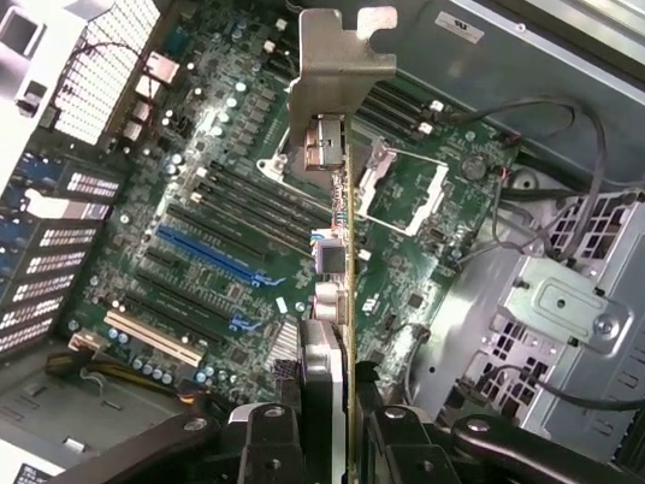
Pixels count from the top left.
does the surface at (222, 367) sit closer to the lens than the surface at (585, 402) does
nope

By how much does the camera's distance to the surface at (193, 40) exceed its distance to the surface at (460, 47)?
68 mm more distance.

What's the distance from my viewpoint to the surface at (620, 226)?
It's about 347 mm away.

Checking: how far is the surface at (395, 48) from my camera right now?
About 365 mm from the camera.

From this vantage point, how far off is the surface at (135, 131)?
I'd estimate 372 mm.

